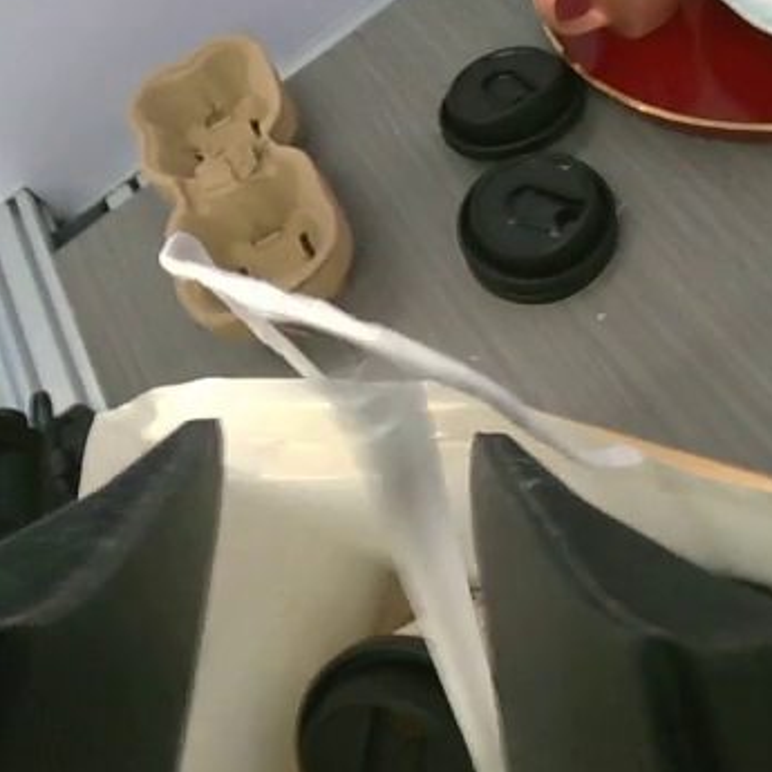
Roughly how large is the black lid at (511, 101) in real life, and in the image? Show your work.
Physical size ~ 8.4 cm
Edge pixels: (441, 125), (577, 79)
Size in the image = sqrt((577 - 441)**2 + (125 - 79)**2) = 144 px
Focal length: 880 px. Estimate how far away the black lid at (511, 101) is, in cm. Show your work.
Distance = focal length * physical size / size in the image = 880 * 8.4 / 144 = 51.3 cm
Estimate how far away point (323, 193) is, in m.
0.501
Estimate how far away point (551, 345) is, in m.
0.483
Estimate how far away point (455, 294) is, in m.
0.519
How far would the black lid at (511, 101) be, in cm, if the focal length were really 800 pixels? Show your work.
Distance = focal length * physical size / size in the image = 800 * 8.4 / 144 = 46.7 cm
